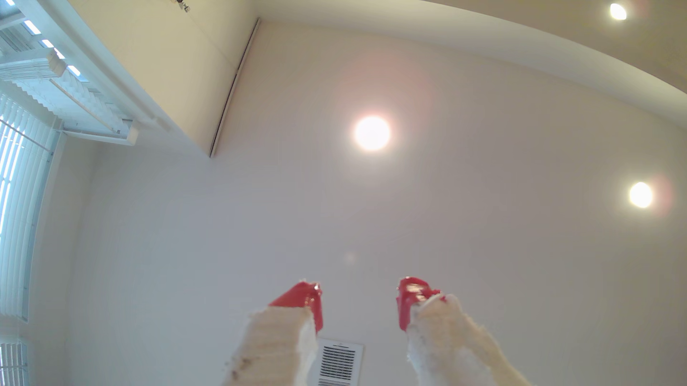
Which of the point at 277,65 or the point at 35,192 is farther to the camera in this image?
the point at 277,65

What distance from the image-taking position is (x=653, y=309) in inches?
22.62

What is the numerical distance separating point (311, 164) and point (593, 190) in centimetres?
44.0

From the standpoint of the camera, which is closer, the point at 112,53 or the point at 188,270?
the point at 112,53

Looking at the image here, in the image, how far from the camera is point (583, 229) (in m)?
0.601

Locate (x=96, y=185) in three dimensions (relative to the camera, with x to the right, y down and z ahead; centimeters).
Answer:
(-44.1, -2.8, 61.0)

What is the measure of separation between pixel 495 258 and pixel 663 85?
43.4 centimetres

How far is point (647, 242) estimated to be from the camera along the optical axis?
23.49 inches

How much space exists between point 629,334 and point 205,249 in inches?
26.96

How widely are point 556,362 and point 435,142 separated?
1.256ft

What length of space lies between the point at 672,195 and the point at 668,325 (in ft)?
0.792

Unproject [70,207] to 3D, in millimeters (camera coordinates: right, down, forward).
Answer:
(-465, 8, 559)

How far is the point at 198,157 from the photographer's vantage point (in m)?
0.615

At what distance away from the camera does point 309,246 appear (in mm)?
596

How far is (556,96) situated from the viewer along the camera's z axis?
2.107ft

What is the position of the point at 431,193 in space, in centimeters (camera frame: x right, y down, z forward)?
(9.8, -1.2, 61.0)

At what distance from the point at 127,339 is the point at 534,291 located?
62.1cm

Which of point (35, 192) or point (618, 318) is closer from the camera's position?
point (35, 192)

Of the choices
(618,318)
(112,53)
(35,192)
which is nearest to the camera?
(112,53)

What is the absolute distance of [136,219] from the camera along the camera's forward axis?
601mm

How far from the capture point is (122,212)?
23.71 inches

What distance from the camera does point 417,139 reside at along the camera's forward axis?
624 millimetres

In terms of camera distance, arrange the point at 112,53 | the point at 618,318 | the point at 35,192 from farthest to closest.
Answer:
the point at 618,318 > the point at 35,192 > the point at 112,53
